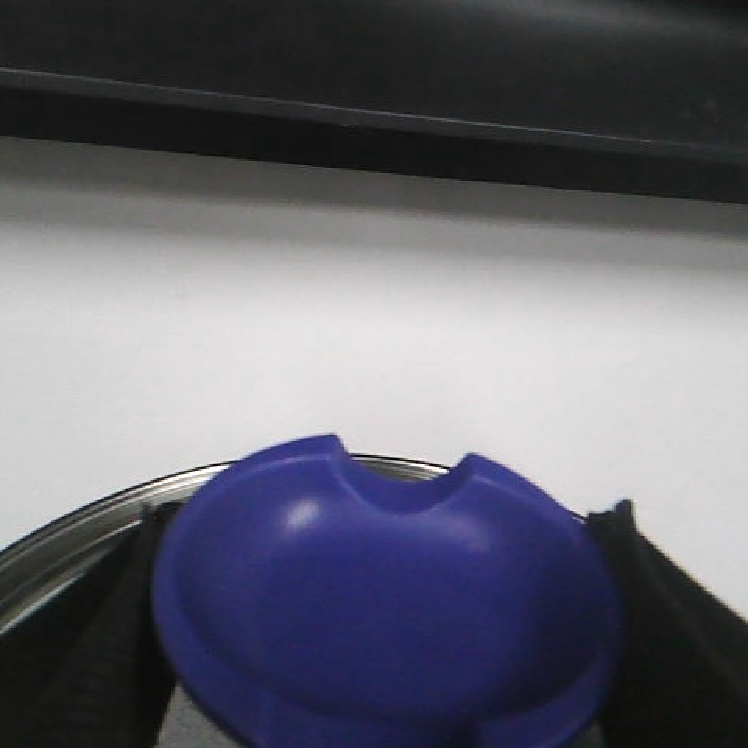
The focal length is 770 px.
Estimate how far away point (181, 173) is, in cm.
34.1
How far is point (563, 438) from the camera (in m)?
0.439
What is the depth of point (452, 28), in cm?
31.0
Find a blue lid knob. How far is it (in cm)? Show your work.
Pixel: (345, 606)
Edges: (153, 592), (614, 592)
Span in pixels = 614 - 153 = 461 px
Physical span: about 5.9 cm
Depth = focal length * physical span / span in pixels = 770 * 5.9 / 461 = 9.9 cm
